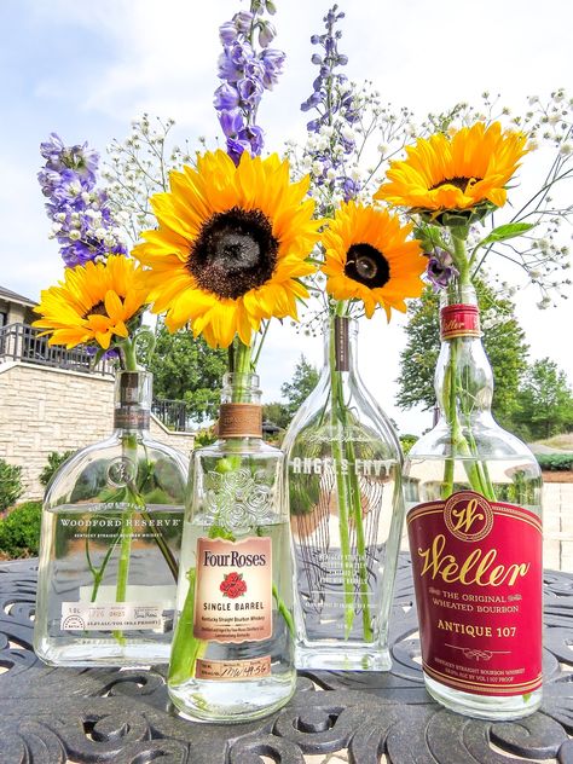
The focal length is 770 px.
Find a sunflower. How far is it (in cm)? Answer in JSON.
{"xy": [230, 246], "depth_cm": 54.8}
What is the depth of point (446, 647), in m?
0.542
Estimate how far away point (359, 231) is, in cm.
58.1
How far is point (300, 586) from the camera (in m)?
0.624
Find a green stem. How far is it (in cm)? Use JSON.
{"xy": [341, 485], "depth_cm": 61.8}
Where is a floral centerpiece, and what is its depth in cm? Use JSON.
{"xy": [342, 403], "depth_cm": 64.1}
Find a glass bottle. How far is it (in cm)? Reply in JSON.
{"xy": [474, 537], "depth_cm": 53.4}
